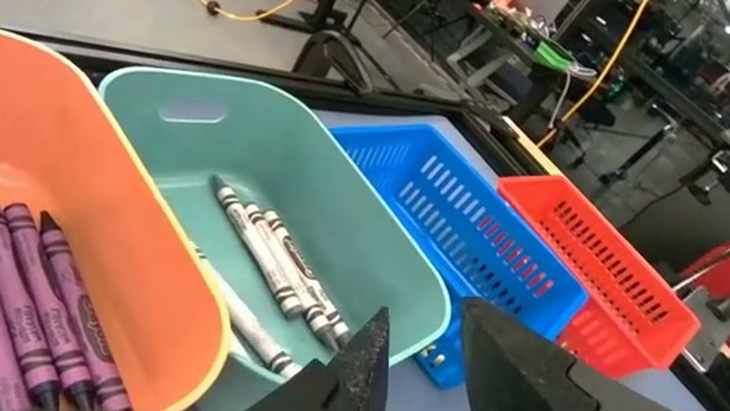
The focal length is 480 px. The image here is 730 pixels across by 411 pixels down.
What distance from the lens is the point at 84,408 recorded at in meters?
0.150

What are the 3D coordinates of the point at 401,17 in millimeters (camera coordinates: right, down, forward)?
(275, -1427, 3717)

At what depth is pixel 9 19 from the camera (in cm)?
159.2

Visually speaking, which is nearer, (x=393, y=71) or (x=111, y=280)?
(x=111, y=280)

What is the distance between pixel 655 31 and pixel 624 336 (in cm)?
343.4

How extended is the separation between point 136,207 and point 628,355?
0.893ft

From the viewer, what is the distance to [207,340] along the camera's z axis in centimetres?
13.6

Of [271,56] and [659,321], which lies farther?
[271,56]

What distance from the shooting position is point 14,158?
0.195 meters

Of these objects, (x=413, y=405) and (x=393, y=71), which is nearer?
(x=413, y=405)

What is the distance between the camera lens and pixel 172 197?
0.238 metres

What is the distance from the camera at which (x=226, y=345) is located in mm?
131

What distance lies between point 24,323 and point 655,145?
11.261 ft

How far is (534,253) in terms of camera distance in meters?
0.297

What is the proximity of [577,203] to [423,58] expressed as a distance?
3.338 m

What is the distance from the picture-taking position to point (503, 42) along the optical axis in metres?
1.748

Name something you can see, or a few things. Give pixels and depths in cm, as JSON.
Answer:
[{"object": "teal tray", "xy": [336, 259], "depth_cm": 24.3}, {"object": "orange tray", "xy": [116, 216], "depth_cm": 17.2}]

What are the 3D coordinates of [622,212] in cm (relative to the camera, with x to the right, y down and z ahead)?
(167.3, 4.4, 307.4)
